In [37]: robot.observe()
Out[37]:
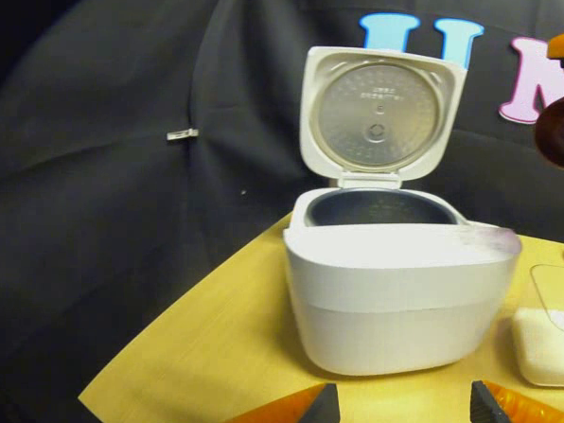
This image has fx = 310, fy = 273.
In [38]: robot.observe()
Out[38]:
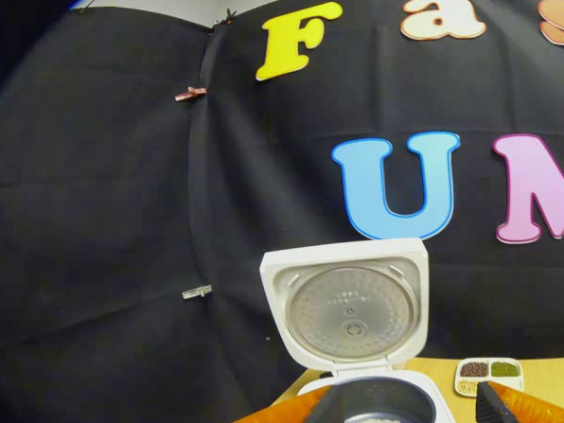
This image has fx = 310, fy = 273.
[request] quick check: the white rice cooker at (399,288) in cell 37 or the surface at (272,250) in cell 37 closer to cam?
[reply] white rice cooker at (399,288) in cell 37
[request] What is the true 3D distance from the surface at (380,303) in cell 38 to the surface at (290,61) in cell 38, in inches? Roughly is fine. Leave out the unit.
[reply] 33
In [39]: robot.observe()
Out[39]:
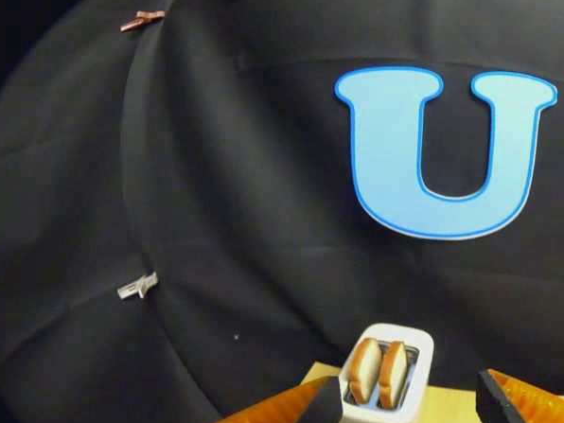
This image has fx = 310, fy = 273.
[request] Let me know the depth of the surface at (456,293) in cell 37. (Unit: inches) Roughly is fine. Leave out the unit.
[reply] 8
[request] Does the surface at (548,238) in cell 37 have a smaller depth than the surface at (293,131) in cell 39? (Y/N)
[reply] N.
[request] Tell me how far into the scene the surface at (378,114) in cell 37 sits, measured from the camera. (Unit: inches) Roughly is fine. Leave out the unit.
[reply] 17
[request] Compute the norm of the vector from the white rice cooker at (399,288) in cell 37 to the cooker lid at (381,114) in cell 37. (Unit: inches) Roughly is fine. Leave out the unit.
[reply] 13
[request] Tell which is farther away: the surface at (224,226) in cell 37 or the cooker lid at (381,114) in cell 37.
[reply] surface at (224,226) in cell 37
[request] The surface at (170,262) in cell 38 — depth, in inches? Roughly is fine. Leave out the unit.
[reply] 35
